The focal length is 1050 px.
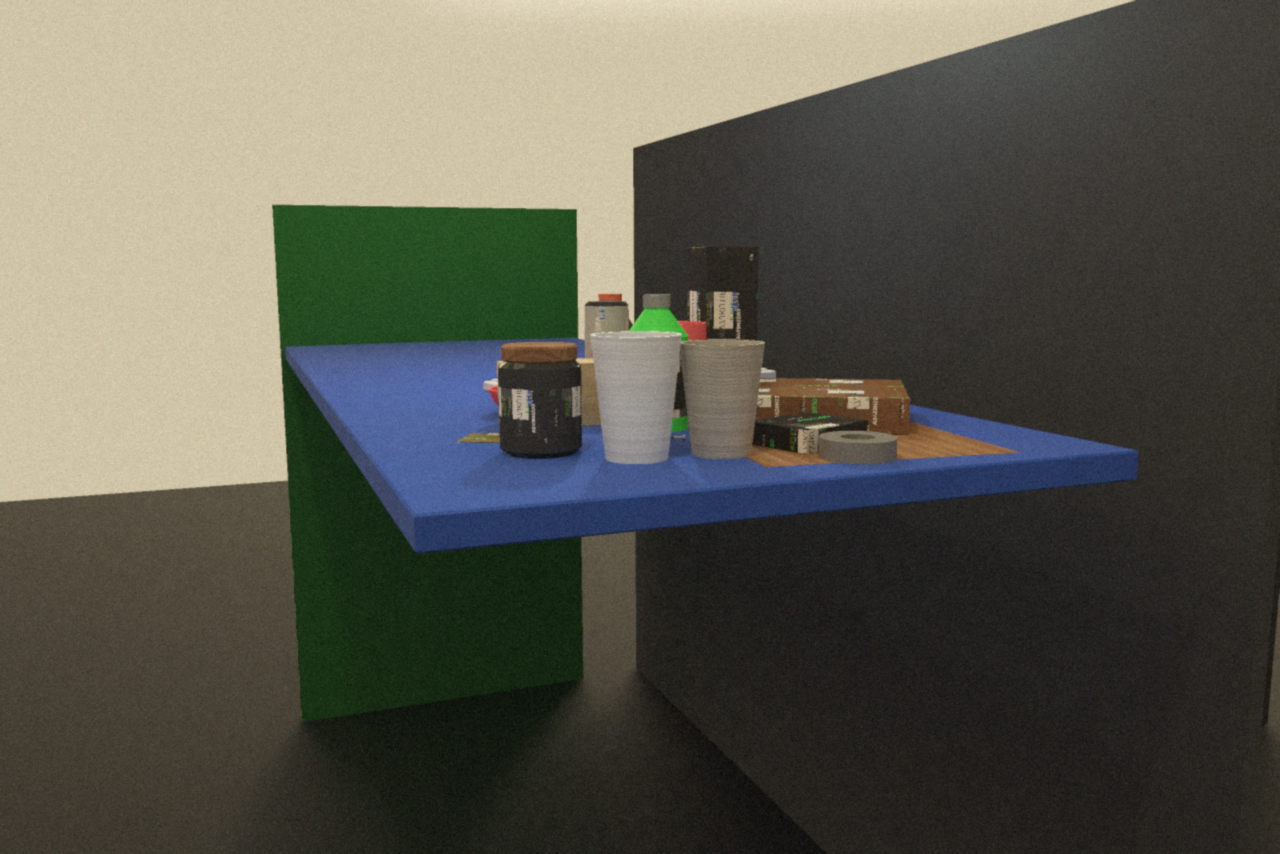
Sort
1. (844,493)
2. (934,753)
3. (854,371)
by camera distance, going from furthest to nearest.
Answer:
(854,371) > (934,753) > (844,493)

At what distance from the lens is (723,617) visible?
7.506 ft

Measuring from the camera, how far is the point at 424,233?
96.23 inches

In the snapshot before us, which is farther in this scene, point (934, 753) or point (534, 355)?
point (934, 753)

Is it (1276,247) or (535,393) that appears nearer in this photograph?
(535,393)

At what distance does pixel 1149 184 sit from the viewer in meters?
1.171

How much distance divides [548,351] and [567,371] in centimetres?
2.6

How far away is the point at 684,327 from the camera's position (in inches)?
48.89

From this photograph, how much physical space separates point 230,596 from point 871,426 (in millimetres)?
2897

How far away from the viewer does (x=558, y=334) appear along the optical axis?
2596mm

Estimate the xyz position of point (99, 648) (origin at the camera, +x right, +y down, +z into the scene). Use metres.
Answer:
(-1.536, 0.630, 2.990)

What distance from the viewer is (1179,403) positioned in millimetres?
1152

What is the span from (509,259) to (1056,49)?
148.7cm

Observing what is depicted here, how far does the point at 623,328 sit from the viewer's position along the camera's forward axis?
1.245 m

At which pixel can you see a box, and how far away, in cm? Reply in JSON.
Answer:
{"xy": [801, 431], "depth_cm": 98.5}

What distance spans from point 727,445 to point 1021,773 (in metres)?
0.782

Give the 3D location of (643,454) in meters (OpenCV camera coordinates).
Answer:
(0.003, 0.025, 0.941)

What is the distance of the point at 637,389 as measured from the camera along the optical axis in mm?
925
